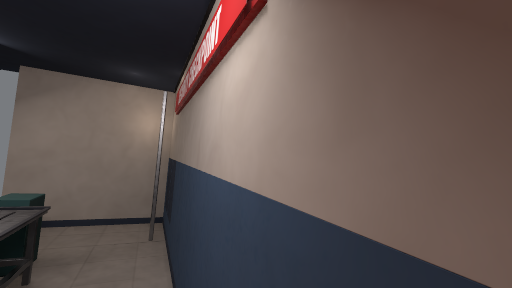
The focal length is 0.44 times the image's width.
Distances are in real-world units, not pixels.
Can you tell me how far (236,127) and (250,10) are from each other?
53.2 centimetres

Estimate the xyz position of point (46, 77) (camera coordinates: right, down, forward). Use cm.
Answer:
(-383.9, -121.9, 427.8)

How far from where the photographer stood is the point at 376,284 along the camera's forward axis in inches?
16.15

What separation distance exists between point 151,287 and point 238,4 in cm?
293.8

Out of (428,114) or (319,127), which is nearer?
(428,114)

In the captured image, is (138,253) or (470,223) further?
(138,253)

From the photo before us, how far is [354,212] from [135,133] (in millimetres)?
5165

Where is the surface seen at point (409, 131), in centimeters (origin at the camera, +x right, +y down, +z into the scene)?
(25.2, -2.1, 38.3)

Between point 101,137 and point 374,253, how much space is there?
531.7 centimetres

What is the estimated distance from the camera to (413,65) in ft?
1.271

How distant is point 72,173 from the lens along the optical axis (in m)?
4.402

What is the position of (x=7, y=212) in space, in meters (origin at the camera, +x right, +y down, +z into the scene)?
(-2.566, 0.707, 2.411)

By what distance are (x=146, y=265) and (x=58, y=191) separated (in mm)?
2602

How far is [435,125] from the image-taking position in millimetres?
349

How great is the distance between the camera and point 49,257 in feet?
10.256

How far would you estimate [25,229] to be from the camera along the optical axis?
2691 millimetres

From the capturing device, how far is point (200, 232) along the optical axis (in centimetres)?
167.9

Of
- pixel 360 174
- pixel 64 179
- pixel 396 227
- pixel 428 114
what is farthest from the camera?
pixel 64 179

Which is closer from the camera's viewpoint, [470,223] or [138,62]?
[470,223]

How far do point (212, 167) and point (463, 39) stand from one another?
54.28 inches

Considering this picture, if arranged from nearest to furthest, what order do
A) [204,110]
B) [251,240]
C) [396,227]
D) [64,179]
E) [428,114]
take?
[428,114] < [396,227] < [251,240] < [204,110] < [64,179]

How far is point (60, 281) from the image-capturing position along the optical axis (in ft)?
8.537

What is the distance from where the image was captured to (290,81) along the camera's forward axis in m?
0.741
